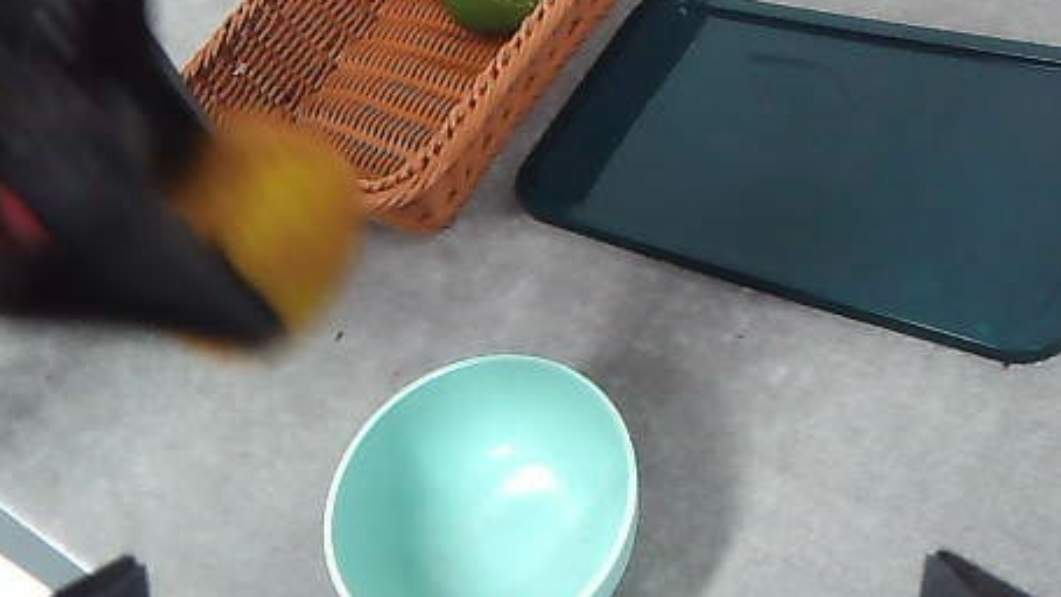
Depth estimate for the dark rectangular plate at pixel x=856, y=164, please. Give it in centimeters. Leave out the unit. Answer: 47.9
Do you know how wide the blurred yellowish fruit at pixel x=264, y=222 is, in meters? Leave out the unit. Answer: 0.052
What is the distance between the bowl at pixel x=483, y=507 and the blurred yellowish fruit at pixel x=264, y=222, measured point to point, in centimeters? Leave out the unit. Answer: 20.5
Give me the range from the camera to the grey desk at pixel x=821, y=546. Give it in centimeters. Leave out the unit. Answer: 39.1
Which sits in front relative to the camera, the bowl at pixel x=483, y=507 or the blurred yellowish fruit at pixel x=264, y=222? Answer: blurred yellowish fruit
